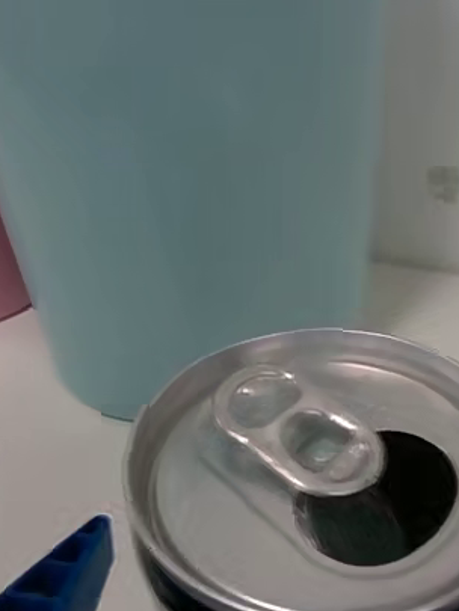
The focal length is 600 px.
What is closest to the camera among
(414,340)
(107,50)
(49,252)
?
(107,50)

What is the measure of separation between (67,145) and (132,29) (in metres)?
0.04

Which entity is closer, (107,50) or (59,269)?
(107,50)

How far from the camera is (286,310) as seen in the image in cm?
20.2

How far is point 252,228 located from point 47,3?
7.8 cm

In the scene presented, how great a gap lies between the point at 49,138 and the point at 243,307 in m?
0.08

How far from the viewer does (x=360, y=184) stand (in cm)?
20.8

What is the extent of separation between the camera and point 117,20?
15.3 centimetres

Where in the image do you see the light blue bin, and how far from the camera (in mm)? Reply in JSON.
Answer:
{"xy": [180, 101], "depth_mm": 163}

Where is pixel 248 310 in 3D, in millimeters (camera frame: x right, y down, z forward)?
(6, 2, 197)

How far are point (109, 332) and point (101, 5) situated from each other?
0.10 meters

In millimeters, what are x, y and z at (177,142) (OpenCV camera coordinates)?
(-14, -44, 168)

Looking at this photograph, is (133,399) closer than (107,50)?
No

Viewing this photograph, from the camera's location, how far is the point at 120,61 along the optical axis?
15.8cm

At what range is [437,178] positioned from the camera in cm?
29.3

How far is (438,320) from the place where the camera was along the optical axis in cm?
27.5

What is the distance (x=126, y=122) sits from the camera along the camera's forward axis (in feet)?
0.55

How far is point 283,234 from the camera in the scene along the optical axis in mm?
188

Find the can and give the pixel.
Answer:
(329, 477)
